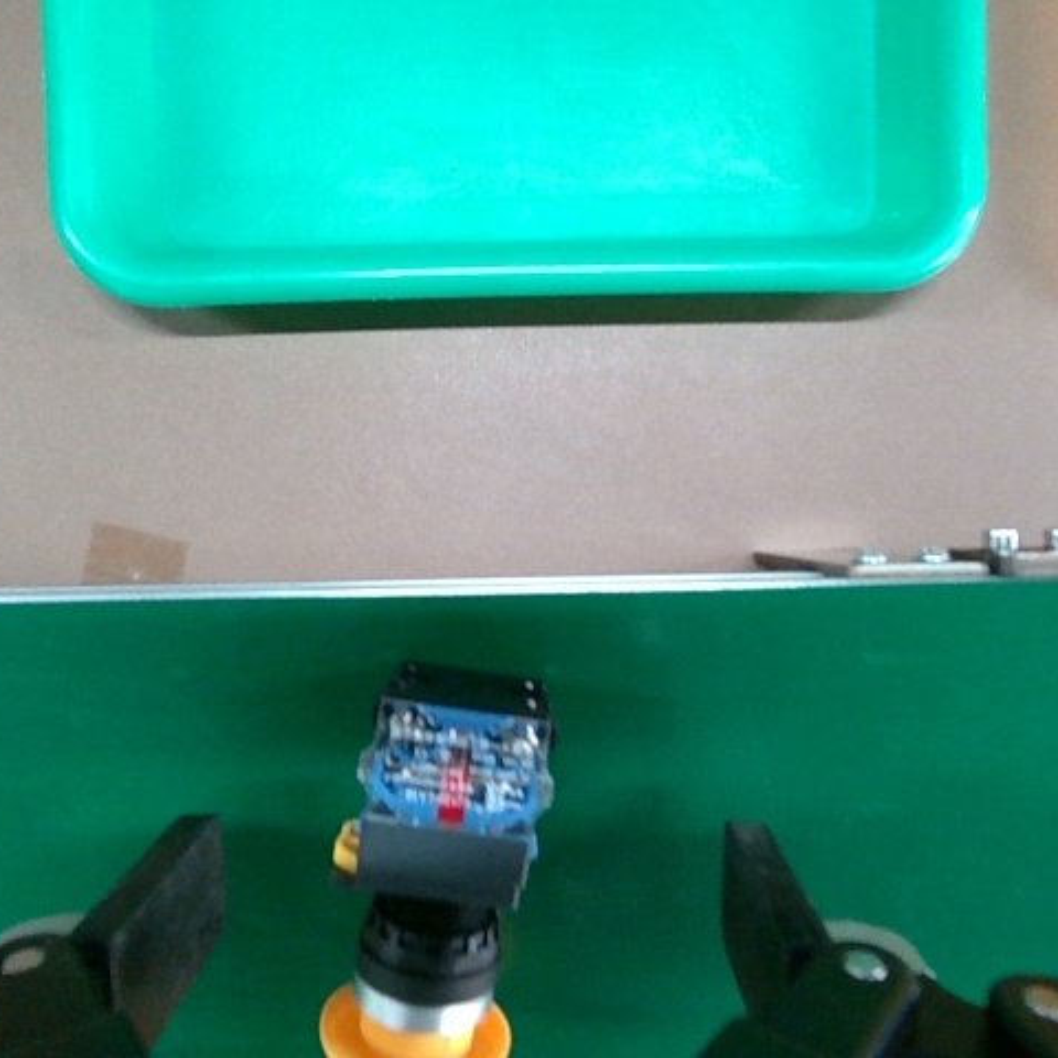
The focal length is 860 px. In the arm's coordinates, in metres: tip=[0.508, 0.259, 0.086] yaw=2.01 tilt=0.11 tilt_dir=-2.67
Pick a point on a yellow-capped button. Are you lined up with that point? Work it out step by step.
Yellow-capped button: pixel (455, 772)
Spot straight below the gripper: (480, 843)
Gap right in the picture ≈ -0.004 m
Gap up in the picture ≈ 0.018 m
Picture right, in the arm's axes = (cos(yaw), sin(yaw)) = (cos(2.01), sin(2.01)) = (-0.425, 0.905)
Picture up, in the arm's axes = (-sin(yaw), cos(yaw)) = (-0.905, -0.425)
Move = gap right · picture right + gap up · picture up = -0.004 · (-0.425, 0.905) + 0.018 · (-0.905, -0.425) = (-0.015, -0.011) m
Goal = tip + move = (0.508, 0.259) + (-0.015, -0.011) = (0.493, 0.248) m
Distance to move = √((-0.015)² + (-0.011)²) = 0.019 m
Lined up (within 0.02 m)? 0.019 < 0.02, so yes
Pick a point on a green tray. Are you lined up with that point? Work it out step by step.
Green tray: pixel (488, 276)
Spot straight below the gripper: (480, 843)
Gap right in the picture ≈ 0.000 m
Gap up in the picture ≈ 0.128 m
Picture right, in the arm's axes = (cos(yaw), sin(yaw)) = (cos(2.01), sin(2.01)) = (-0.425, 0.905)
Picture up, in the arm's axes = (-sin(yaw), cos(yaw)) = (-0.905, -0.425)
Move = gap right · picture right + gap up · picture up = 0.000 · (-0.425, 0.905) + 0.128 · (-0.905, -0.425) = (-0.116, -0.054) m
Goal = tip + move = (0.508, 0.259) + (-0.116, -0.054) = (0.392, 0.205) m
Distance to move = √((-0.116)² + (-0.054)²) = 0.128 m
Lined up (within 0.02 m)? 0.128 ≥ 0.02, so no
